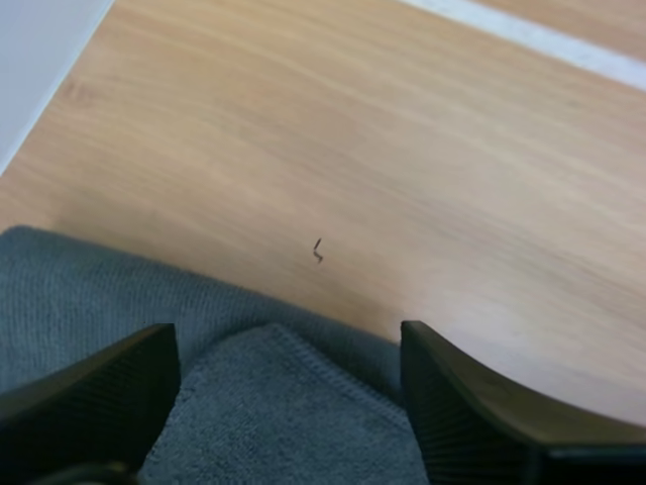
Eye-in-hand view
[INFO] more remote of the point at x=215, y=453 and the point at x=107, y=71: the point at x=107, y=71
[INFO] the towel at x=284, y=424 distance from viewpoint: 5.8 inches
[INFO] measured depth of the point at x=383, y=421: 5.7 inches
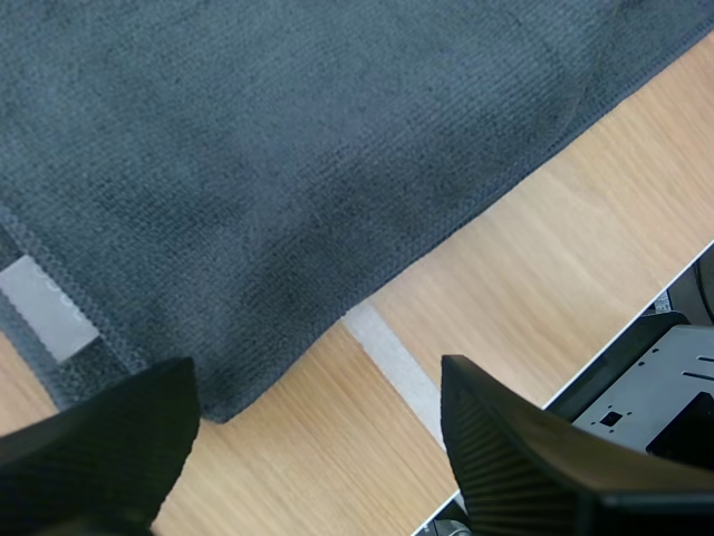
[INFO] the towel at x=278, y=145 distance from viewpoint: 5.5 inches
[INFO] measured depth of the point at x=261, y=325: 5.2 inches
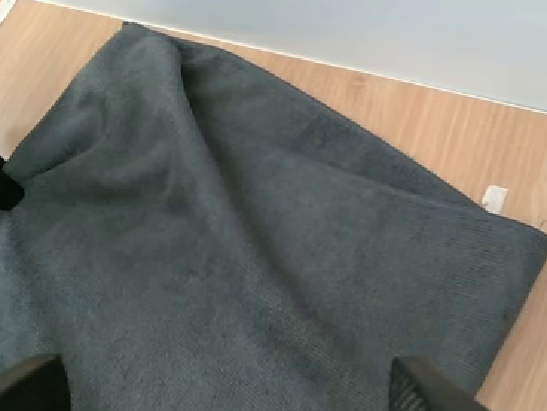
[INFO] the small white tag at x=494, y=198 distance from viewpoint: 13.5 inches
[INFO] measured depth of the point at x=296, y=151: 15.4 inches
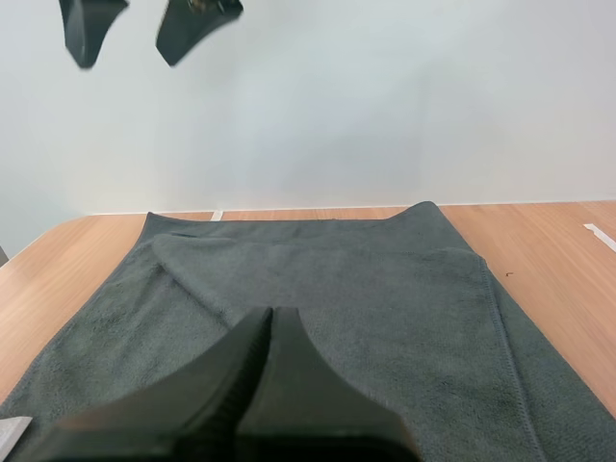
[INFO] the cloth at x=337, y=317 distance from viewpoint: 12.4 inches
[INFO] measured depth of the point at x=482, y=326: 11.7 inches
